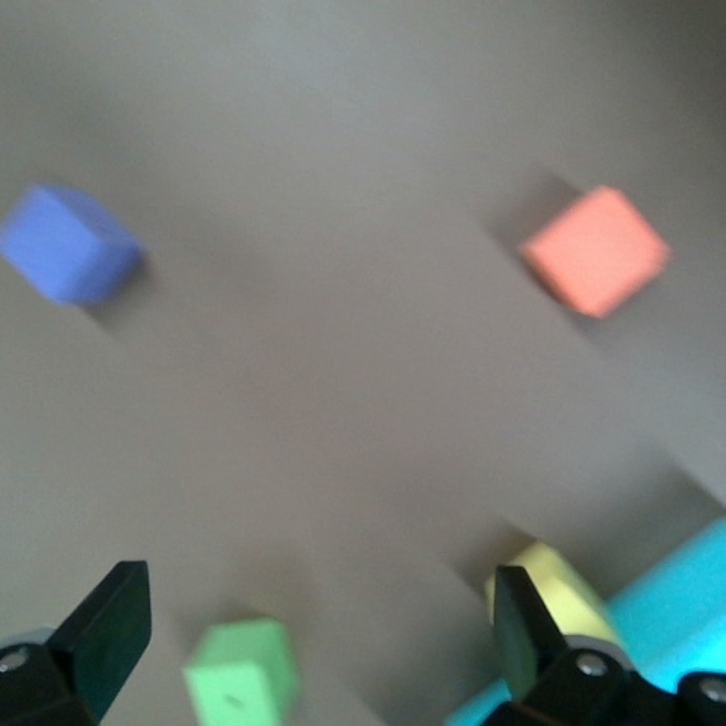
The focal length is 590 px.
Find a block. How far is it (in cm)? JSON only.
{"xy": [61, 240], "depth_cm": 41.6}
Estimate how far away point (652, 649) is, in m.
0.390
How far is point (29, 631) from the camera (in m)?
0.541
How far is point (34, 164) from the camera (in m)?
0.471
